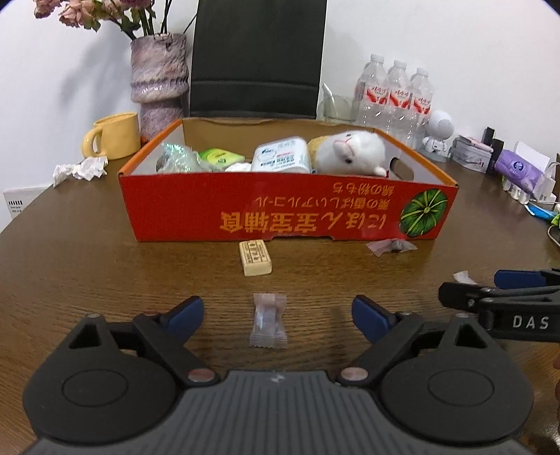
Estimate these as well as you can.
the yellow mug near 114,137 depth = 40 cm
farther from camera (the surface at 89,75 vs the surface at 140,43) = the surface at 89,75
the white plush toy near 354,154 distance from viewpoint = 25 cm
d(the red cardboard box near 287,210, the yellow mug near 114,137) = 39 cm
the twisted-wrapper candy near 392,245 distance to camera = 24 cm
the red cardboard box near 287,210 depth value = 22 cm
